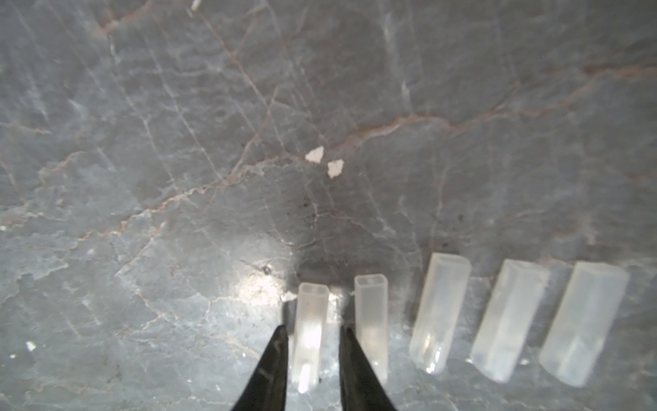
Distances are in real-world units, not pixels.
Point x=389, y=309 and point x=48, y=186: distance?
13.6 centimeters.
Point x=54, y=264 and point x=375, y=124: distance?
13.9 centimeters.
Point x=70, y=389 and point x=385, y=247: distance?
18.4 centimeters.
